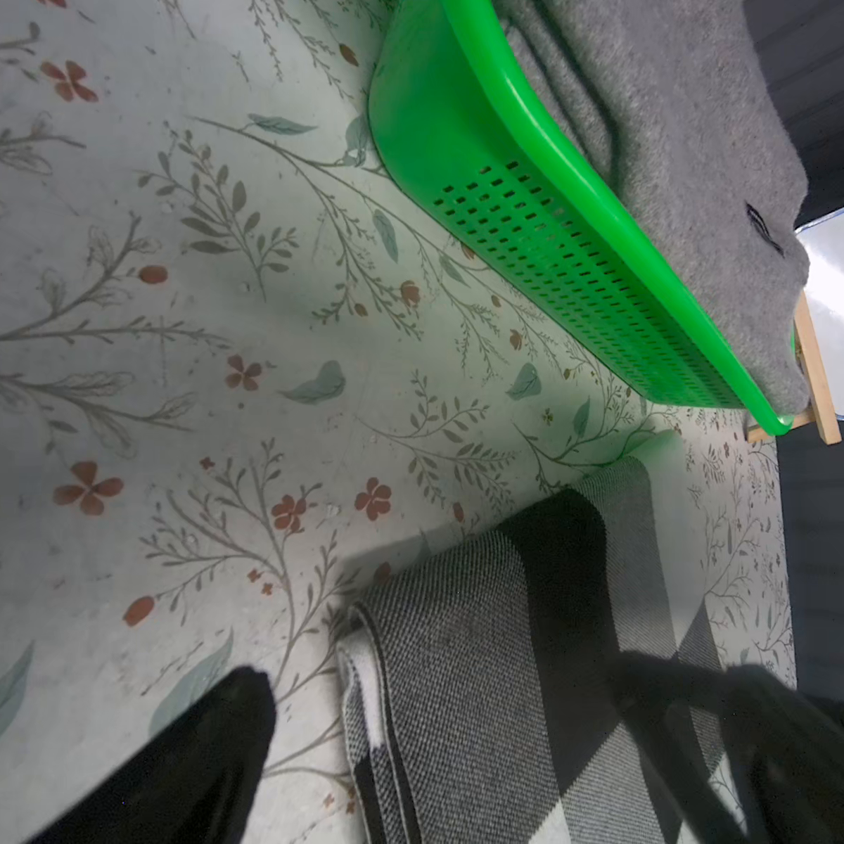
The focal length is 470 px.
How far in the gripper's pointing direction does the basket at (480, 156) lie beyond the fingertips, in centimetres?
14.6

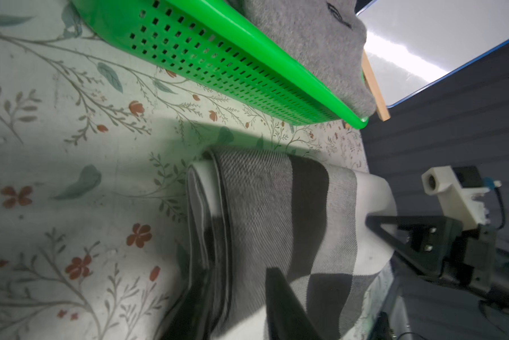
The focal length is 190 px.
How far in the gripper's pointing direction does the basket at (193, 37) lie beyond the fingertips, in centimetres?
8.8

